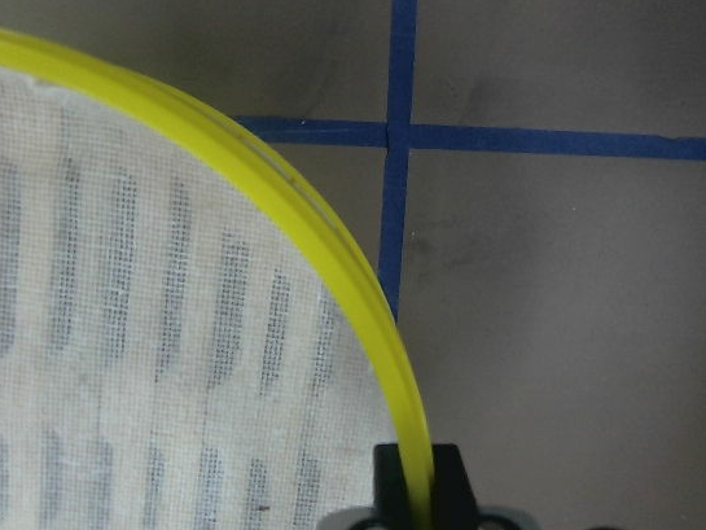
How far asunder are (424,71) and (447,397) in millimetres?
148

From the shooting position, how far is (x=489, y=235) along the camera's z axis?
0.862 feet

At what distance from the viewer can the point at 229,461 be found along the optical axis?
173 millimetres

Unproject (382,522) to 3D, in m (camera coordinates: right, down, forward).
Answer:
(0.006, 0.050, 0.116)

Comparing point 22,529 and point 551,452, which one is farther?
point 551,452

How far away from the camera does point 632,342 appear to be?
28.2cm

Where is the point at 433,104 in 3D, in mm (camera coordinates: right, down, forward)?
(33, -67, 246)

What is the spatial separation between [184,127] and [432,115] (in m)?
0.149

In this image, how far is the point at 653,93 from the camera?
9.90 inches

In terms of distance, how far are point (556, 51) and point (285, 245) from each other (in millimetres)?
159

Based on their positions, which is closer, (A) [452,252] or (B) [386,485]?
(B) [386,485]

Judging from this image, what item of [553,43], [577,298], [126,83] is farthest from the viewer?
[577,298]

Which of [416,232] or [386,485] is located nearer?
[386,485]

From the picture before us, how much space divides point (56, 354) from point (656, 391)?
0.264 meters

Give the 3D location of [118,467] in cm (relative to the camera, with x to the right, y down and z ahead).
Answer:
(-6.7, 5.8, 17.6)

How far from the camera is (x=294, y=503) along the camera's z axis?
6.83 inches

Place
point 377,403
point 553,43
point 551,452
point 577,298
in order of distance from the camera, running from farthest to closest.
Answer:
point 551,452 > point 577,298 > point 553,43 > point 377,403

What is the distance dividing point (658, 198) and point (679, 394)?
0.101 metres

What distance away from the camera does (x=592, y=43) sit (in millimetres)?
244

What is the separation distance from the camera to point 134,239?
0.159 metres

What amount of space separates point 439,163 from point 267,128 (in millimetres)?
73

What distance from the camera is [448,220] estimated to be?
0.260 metres

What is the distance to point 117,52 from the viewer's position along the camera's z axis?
0.762 ft
